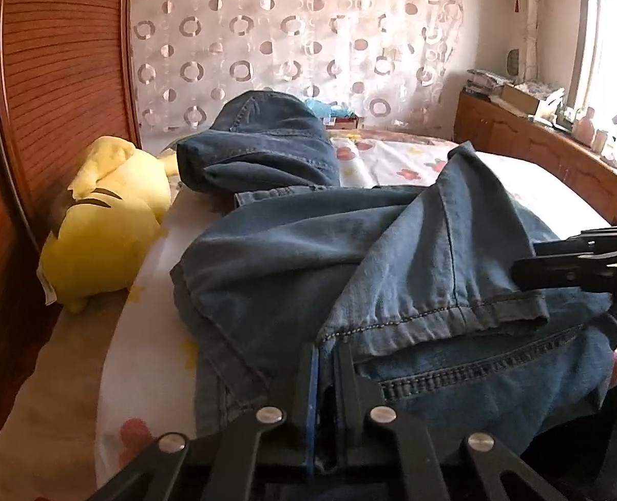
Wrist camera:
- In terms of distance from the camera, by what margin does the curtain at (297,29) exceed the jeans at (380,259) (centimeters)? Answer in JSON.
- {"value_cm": 148.4}
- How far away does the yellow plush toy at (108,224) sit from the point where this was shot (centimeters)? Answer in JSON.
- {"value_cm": 43.5}
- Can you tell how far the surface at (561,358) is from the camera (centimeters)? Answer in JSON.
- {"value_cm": 13.7}
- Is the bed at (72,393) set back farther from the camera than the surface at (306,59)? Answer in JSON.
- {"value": false}
